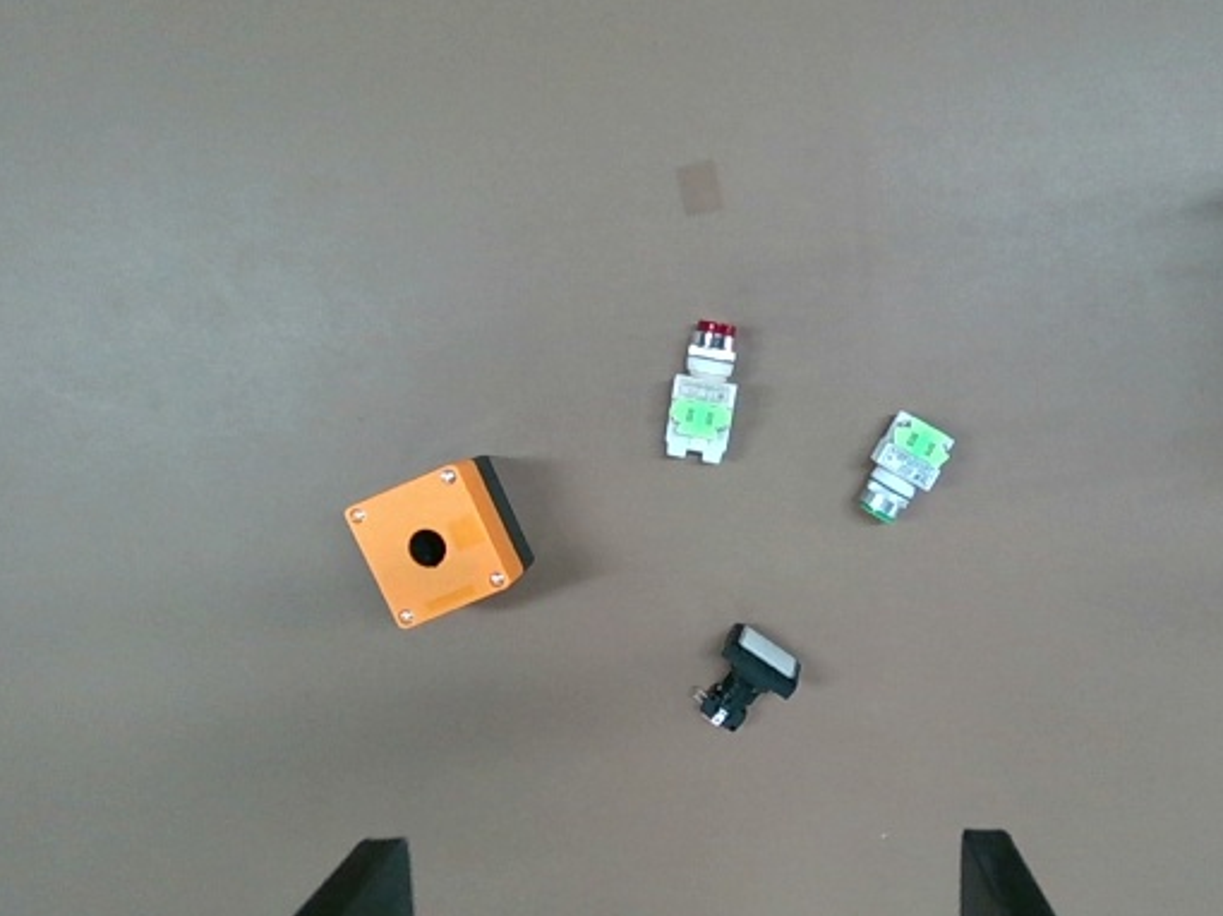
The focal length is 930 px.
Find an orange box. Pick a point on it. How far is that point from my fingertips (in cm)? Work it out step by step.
Where the fingertips would meet: pixel (692, 855), depth ≈ 16.4 cm
Orange box: pixel (442, 540), depth ≈ 53.5 cm
Ahead = object depth − fingertip depth = 53.5 − 16.4 = 37.1 cm
Right of the fingertips ≈ -16.8 cm
Down from the fingertips ≈ -4.1 cm
Distance = √(ahead² + right² + down²) = √(37.1² + (-16.8)² + (-4.1)²) = 40.9 cm
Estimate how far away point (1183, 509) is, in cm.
58.7
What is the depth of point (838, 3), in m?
0.54
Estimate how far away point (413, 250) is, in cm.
56.2
